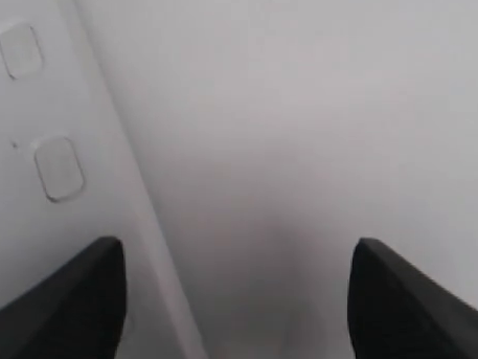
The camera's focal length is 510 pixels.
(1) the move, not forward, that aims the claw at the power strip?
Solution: Left by 6.2 cm and up by 1.8 cm
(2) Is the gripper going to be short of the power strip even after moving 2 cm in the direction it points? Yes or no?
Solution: Yes
